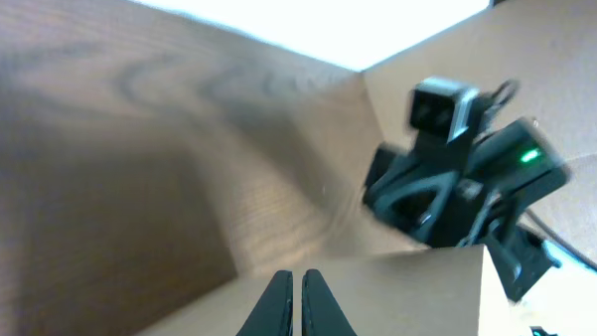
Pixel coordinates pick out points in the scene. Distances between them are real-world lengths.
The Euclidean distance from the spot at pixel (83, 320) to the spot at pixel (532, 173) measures 14.8 in.
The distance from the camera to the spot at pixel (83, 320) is 8.4 in.
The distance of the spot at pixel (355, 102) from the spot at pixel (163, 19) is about 22.8 in.
